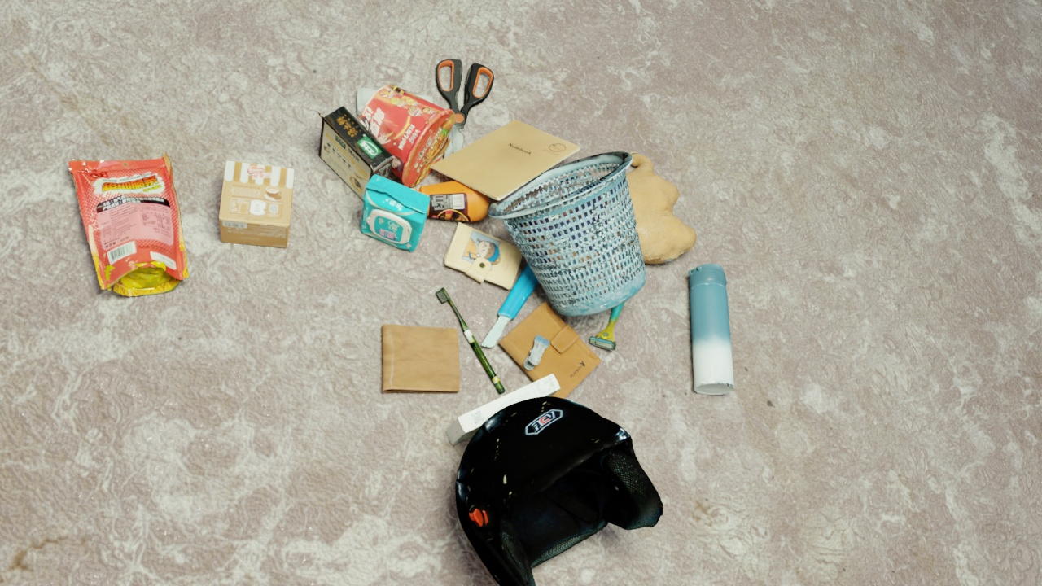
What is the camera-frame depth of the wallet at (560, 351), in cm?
114.8
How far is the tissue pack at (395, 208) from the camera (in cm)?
109.8
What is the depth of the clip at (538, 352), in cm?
111.6
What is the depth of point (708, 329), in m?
1.20
